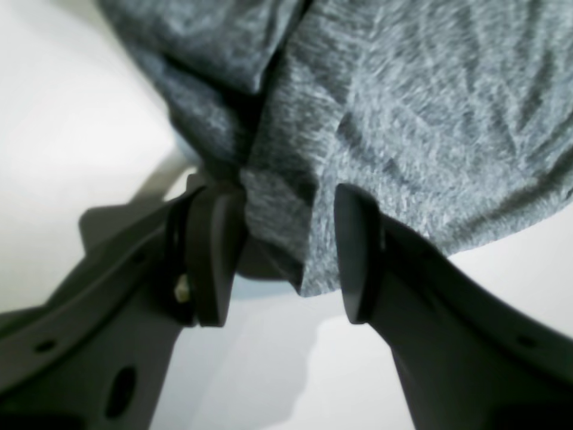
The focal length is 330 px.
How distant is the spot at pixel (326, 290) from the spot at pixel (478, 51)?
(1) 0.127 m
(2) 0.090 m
1
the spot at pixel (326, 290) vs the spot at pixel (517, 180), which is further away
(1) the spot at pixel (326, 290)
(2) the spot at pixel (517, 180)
2
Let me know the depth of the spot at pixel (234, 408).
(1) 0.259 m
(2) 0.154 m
2
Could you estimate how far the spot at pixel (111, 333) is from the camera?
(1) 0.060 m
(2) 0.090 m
1
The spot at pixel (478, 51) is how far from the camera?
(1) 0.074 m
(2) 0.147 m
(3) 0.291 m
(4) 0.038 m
2
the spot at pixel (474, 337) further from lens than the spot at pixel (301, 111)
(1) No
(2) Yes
1
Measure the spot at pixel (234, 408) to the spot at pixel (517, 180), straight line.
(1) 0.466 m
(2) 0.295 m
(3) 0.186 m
3
